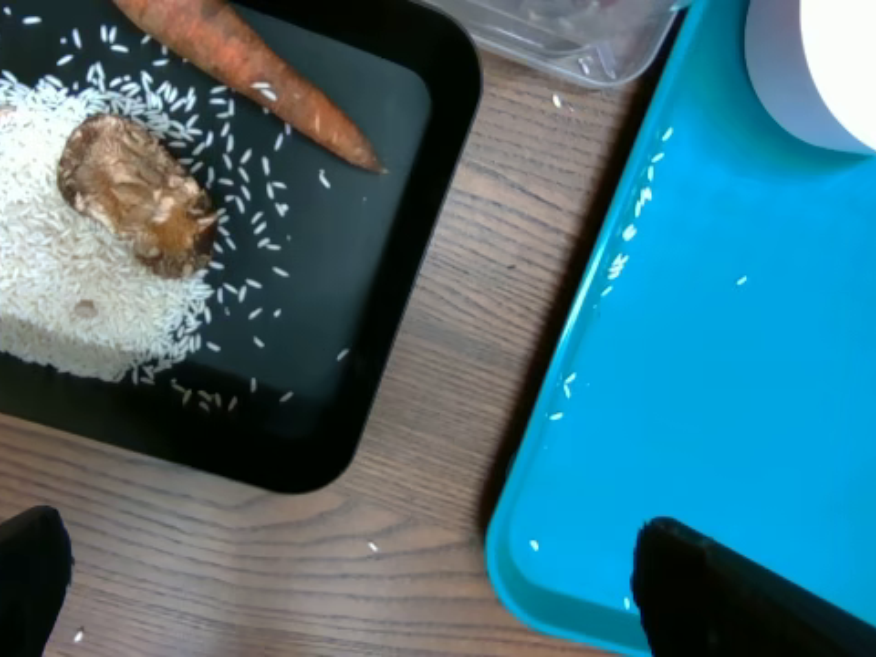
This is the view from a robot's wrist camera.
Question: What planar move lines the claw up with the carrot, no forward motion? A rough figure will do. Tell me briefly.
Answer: Translate 6 cm left and 8 cm up.

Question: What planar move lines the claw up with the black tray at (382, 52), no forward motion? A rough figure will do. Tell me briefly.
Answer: Translate 1 cm right and 7 cm up.

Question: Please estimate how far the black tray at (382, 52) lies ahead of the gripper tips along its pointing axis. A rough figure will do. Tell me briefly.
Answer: About 19 cm along the axis.

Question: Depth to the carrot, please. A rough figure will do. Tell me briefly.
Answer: I'd say 22 cm.

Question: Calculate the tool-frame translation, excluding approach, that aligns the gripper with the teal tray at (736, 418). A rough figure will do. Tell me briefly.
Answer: You'd move 18 cm right and 9 cm down.

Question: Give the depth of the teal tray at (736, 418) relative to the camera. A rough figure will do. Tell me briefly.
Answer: The depth is 28 cm.

